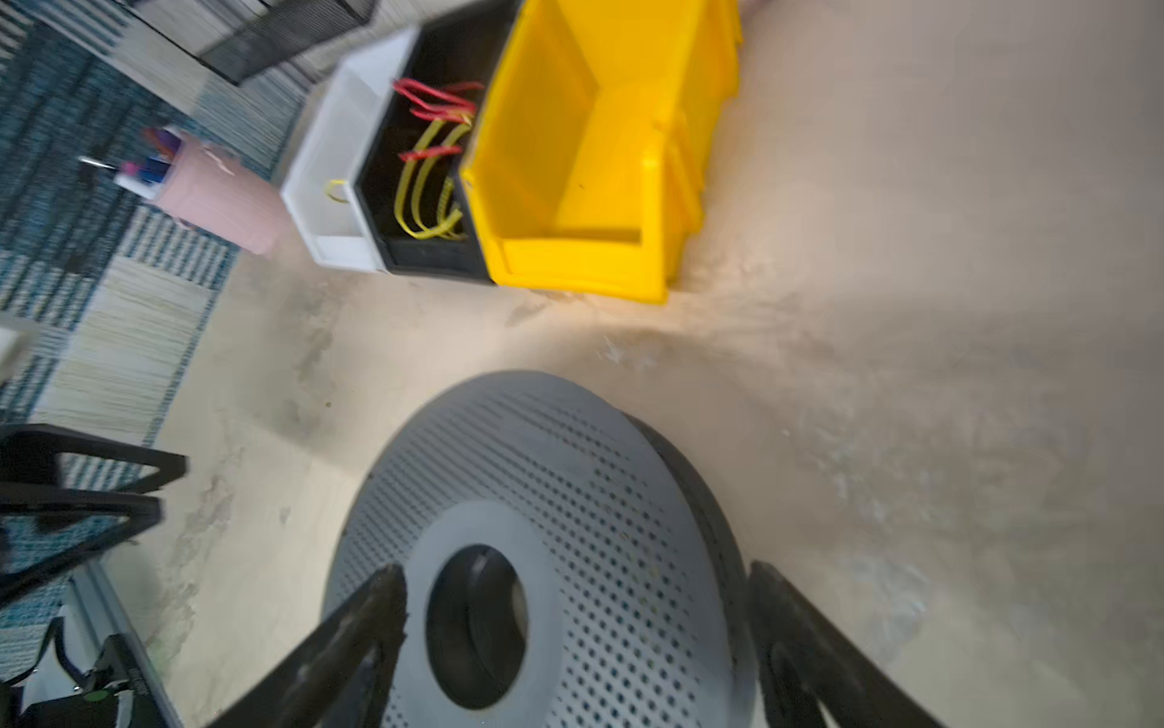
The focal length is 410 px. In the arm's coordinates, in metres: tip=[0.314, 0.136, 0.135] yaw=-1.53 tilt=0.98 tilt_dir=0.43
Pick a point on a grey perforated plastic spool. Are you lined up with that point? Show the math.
Grey perforated plastic spool: pixel (519, 466)
Going straight down, the gripper lands at: (653, 578)
Offset right in the picture ≈ -0.055 m
Offset up in the picture ≈ 0.039 m
Picture right, in the arm's axes = (cos(yaw), sin(yaw)) = (cos(-1.53), sin(-1.53)) = (0.041, -0.999)
Picture up, in the arm's axes = (-sin(yaw), cos(yaw)) = (0.999, 0.041)
Move = offset right × picture right + offset up × picture up = -0.055 × (0.041, -0.999) + 0.039 × (0.999, 0.041) = (0.037, 0.057) m
Target = tip + move = (0.314, 0.136) + (0.037, 0.057) = (0.351, 0.193) m
Length of the move = √(0.037² + 0.057²) = 0.068 m
Lined up (within 0.02 m)? 0.068 ≥ 0.02, so no
